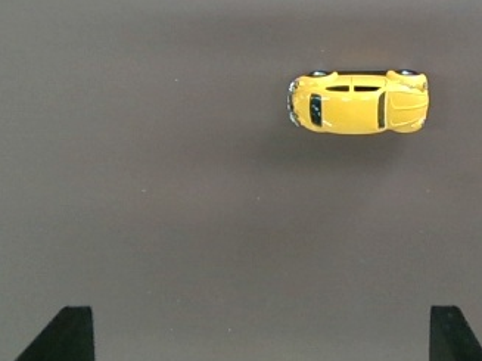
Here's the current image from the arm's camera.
Could you tell me the width of the yellow beetle car located at (351,100)? Answer: 0.048 metres
Along its longest axis, how long is the yellow beetle car located at (351,100)? Answer: 0.109 metres
i need the depth for the yellow beetle car located at (351,100) Answer: 0.428 metres
